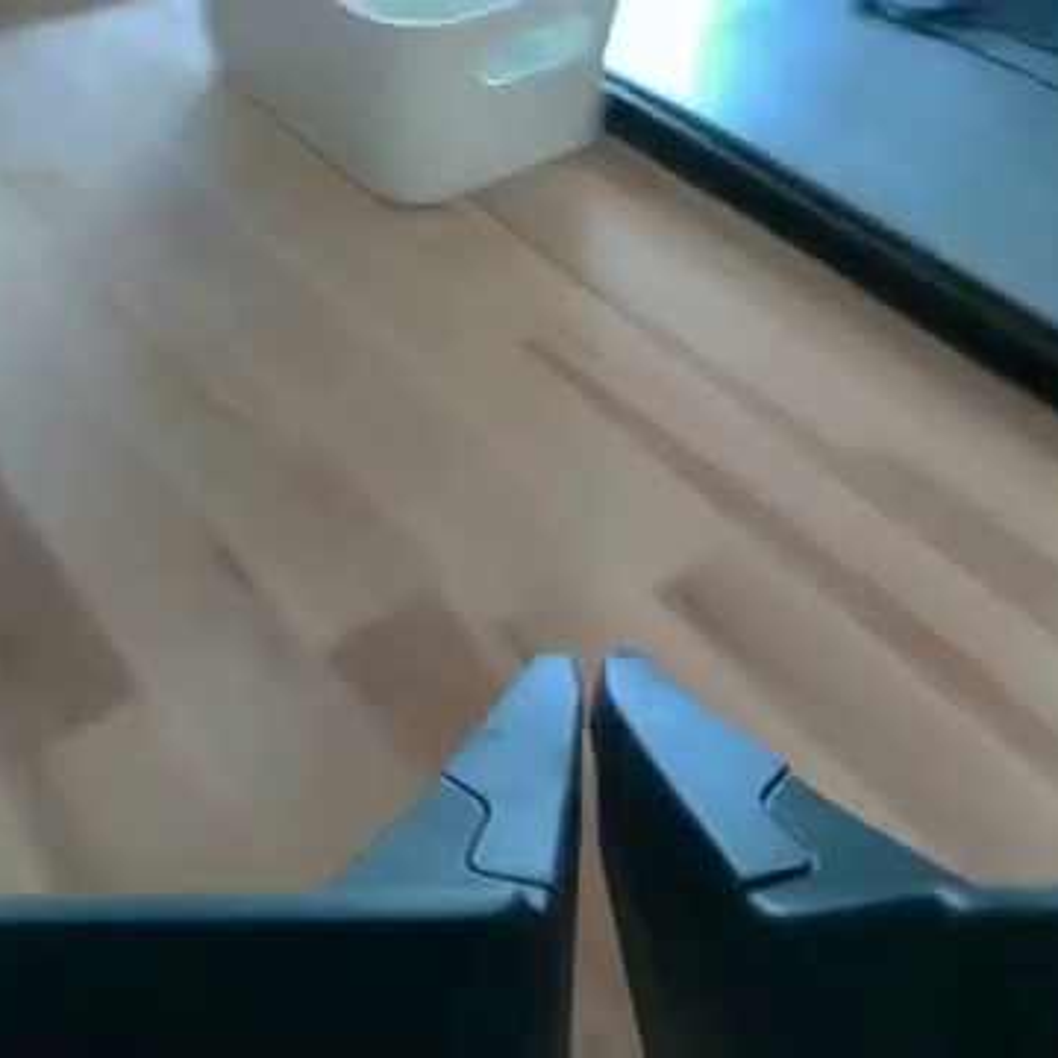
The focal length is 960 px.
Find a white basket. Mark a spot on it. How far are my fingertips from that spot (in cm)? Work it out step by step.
Where the fingertips would meet: at (598, 691), depth ≈ 10.9 cm
White basket: at (439, 89), depth ≈ 37.0 cm
Ahead = object depth − fingertip depth = 37.0 − 10.9 = 26.1 cm
Right of the fingertips ≈ -3.6 cm
Down from the fingertips ≈ -19.0 cm
Distance = √(ahead² + right² + down²) = √(26.1² + (-3.6)² + (-19.0)²) = 32.5 cm
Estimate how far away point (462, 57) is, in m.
0.37
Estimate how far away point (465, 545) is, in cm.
29.9
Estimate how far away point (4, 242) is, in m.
0.38
